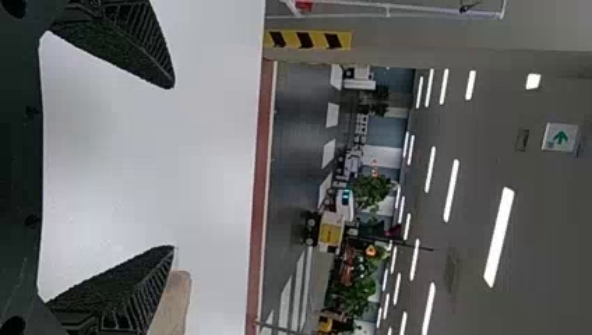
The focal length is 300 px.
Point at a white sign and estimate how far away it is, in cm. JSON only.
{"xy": [571, 129], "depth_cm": 244.1}
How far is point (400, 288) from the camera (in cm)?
931.1
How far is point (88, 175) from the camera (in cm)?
22.8
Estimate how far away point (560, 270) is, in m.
2.499
